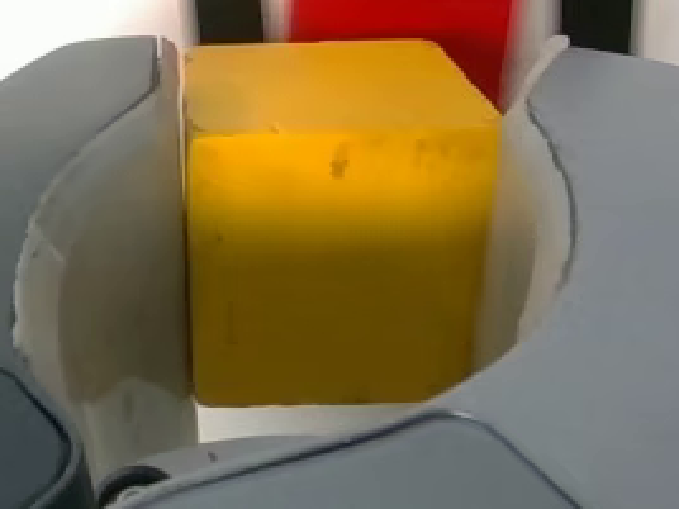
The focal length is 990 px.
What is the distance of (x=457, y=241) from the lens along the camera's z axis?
0.122 metres

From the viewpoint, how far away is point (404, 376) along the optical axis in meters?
0.128

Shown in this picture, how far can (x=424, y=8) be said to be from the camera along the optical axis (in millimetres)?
172

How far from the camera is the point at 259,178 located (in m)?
0.117

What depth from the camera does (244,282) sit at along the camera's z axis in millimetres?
121

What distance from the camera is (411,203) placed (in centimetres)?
12.0

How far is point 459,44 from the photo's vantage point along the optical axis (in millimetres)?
175

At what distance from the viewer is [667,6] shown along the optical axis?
8.77 inches
